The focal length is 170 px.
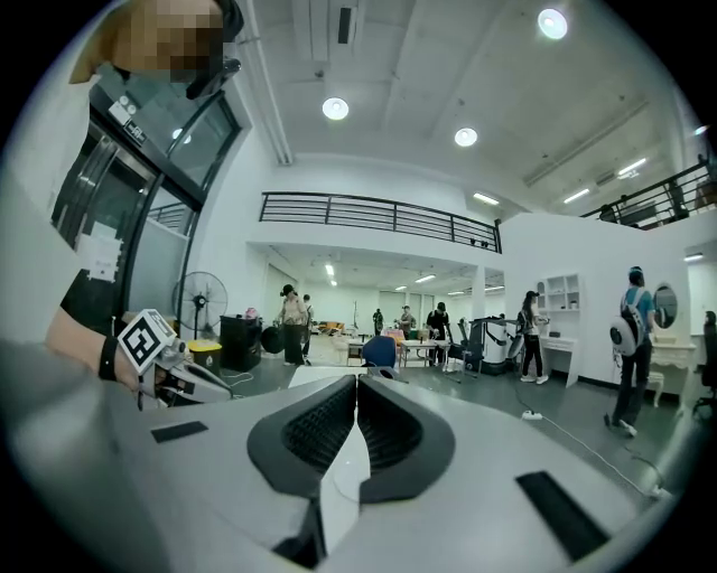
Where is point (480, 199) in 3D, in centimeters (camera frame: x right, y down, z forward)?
(463.8, -354.5, 517.8)

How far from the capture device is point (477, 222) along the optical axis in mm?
3880

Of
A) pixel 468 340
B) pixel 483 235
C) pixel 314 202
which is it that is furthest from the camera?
pixel 483 235

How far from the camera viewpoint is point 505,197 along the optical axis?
13.201 ft

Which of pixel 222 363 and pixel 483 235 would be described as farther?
pixel 483 235

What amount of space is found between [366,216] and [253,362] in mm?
3729

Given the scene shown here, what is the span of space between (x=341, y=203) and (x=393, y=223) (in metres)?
1.273

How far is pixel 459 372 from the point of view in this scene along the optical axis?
2.883m

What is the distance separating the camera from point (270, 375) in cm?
240.6

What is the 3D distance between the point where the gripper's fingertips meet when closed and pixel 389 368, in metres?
0.780

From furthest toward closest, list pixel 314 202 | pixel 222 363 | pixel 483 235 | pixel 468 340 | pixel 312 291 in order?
1. pixel 312 291
2. pixel 483 235
3. pixel 314 202
4. pixel 468 340
5. pixel 222 363

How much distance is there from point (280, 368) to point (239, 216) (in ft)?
9.984

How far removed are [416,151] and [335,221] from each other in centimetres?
314.3

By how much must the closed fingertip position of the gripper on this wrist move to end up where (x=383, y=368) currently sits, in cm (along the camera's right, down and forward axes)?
(13.2, 33.2, 69.4)

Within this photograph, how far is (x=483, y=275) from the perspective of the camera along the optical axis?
11.795 ft

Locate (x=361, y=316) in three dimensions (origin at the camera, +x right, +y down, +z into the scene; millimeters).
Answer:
(93, 918, 6377)

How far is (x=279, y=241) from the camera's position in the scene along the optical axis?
127.45 inches

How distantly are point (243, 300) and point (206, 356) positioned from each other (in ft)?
6.457

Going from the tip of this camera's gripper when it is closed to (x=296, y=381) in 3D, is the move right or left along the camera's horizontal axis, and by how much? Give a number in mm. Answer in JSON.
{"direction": "left", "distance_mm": 304}

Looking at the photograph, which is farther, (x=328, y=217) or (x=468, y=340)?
(x=328, y=217)

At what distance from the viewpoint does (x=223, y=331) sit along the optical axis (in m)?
2.277

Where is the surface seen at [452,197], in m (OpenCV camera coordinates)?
(2.631, -2.678, 4.055)

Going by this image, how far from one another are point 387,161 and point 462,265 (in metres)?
3.281

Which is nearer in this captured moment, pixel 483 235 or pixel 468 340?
pixel 468 340

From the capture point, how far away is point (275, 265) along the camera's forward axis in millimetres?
4728

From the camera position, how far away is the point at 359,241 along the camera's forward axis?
3400 mm

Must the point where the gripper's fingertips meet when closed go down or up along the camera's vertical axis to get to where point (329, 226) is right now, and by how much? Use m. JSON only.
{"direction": "up", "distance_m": 1.424}
